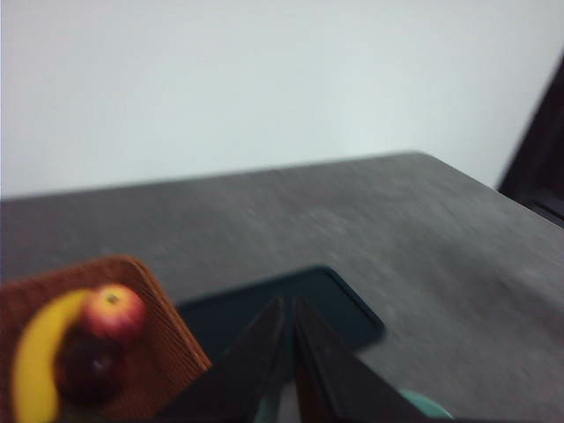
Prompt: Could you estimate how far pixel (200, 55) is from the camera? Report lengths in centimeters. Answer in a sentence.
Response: Relative to the camera, pixel (200, 55) sits at a depth of 74.5 centimeters.

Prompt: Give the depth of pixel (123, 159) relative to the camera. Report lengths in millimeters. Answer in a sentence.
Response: The depth of pixel (123, 159) is 773 millimeters.

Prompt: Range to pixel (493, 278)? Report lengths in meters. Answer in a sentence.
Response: From the viewpoint of this photo, pixel (493, 278) is 0.743 meters away.

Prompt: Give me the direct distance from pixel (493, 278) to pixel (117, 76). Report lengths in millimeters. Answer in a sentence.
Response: Pixel (493, 278) and pixel (117, 76) are 761 millimeters apart.

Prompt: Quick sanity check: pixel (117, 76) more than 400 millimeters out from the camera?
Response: yes

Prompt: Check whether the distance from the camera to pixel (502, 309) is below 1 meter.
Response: yes

